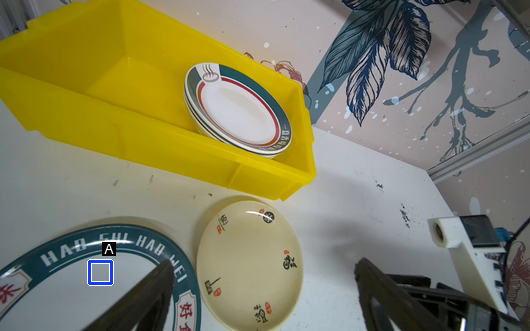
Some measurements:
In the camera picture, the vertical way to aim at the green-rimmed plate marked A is down.
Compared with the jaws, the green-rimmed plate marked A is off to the left.
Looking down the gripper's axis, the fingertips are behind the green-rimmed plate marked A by 61mm.
